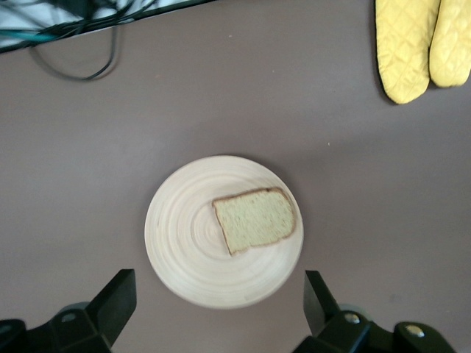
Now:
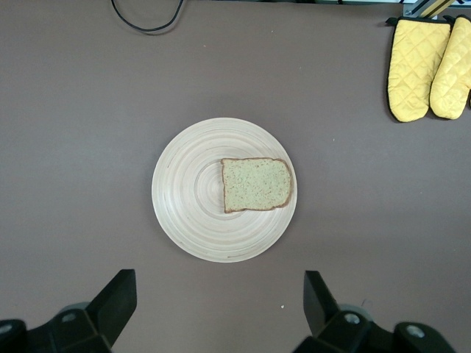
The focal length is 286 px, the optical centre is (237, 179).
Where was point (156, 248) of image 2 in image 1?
[171, 303]
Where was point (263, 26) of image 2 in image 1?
[218, 33]
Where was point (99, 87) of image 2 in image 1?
[57, 157]
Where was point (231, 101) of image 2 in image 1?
[205, 131]
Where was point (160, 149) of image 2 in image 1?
[144, 205]
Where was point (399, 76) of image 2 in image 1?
[389, 51]
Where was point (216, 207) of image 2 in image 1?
[220, 248]
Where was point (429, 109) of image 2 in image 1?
[430, 81]
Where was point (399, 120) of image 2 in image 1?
[398, 103]
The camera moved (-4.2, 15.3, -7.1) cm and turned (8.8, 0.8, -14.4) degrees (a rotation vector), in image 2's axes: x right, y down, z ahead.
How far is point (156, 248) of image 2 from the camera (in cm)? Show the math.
In image 1: (171, 303)
Lens distortion: small
Corrected for the turn = (171, 303) rotated by (-8.8, -0.8, 14.4) degrees = (124, 336)
Shift in y = 336 - 248 = 88 px
Pixels from centre = 336 - 179 = 157 px
Depth = (focal length * move down - pixels from centre * move ahead) / shift = (286 * 15.3 - 157 * (-7.1)) / 88 = (4375.8 - (-1114.7)) / 88 = 5490.5 / 88 = 62.4 cm
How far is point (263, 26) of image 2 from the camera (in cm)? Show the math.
In image 1: (218, 33)
Lens distortion: small
Corrected for the turn = (218, 33) rotated by (-8.8, -0.8, 14.4) degrees = (245, 84)
Shift in y = 84 - 26 = 58 px
Pixels from centre = 84 - 179 = -95 px
Depth = (focal length * move down - pixels from centre * move ahead) / shift = (286 * 15.3 - (-95) * (-7.1)) / 58 = (4375.8 - 674.5) / 58 = 3701.3 / 58 = 63.8 cm
